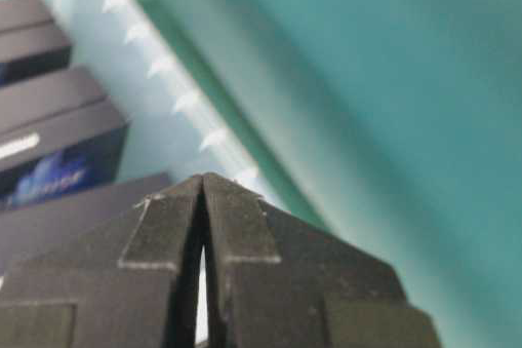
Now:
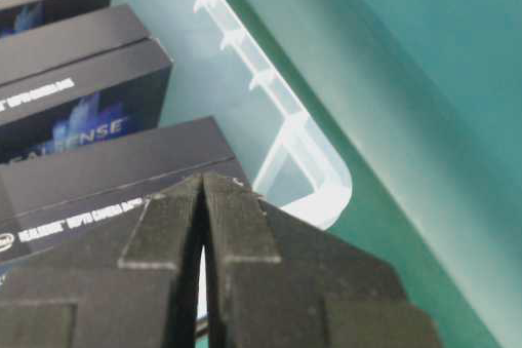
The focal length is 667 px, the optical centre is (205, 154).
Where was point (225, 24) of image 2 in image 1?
[178, 89]
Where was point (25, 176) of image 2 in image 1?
out of view
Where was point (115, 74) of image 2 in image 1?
[75, 132]
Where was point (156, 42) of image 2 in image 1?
[114, 102]
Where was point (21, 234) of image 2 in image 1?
out of view
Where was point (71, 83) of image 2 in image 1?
[34, 141]
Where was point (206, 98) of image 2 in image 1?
[160, 153]
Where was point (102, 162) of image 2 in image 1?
[64, 216]
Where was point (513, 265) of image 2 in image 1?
[444, 301]
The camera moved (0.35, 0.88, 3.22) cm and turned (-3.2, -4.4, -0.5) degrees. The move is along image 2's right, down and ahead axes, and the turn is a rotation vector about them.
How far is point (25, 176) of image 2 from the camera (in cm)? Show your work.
Same point in image 1: out of view, so can't triangulate
Estimated depth ≈ 33.3 cm
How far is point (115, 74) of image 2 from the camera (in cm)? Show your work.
Same point in image 1: (75, 132)
Lens distortion: small
With the camera's turn undone = (75, 132) rotated by (3.2, 4.4, 0.5) degrees = (128, 94)
Parallax in y = 94 - 74 = 20 px
Pixels from centre = 94 - 154 = -60 px
Depth = (focal length × move down - pixels from centre × move ahead) / parallax = (667 × 0.88 - (-60) × 3.22) / 20 = (586.96 - (-193.2)) / 20 = 780.16 / 20 = 39.0 cm
